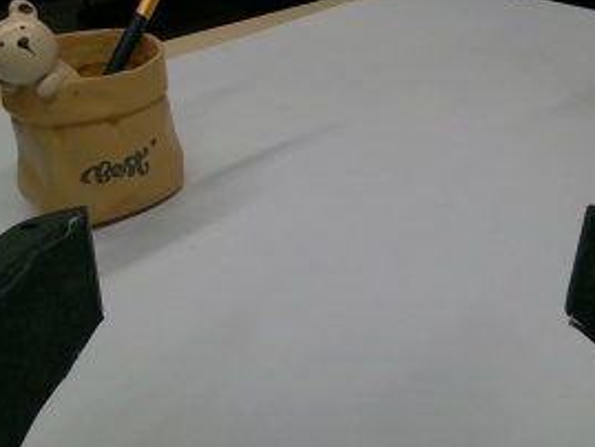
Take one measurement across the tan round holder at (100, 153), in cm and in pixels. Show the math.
Actual size ~ 9.9 cm
Edge pixels: (75, 34), (109, 219)
Size in pixels = sqrt((109 - 75)**2 + (219 - 34)**2) = 188 px
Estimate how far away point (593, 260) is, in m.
0.085
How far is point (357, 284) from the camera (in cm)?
21.2
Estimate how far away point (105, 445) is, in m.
0.154
